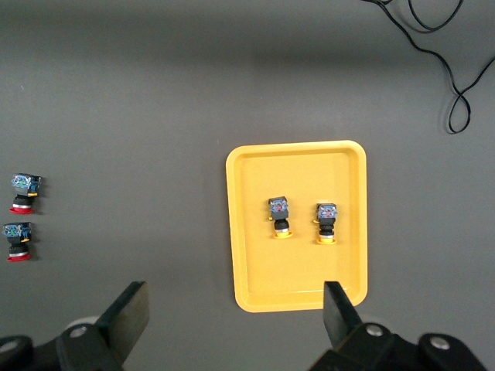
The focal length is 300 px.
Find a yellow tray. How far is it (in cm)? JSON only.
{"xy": [281, 274], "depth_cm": 62.1}
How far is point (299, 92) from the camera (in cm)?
57.8
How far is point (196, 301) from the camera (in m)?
0.63
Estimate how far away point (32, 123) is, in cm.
59.4
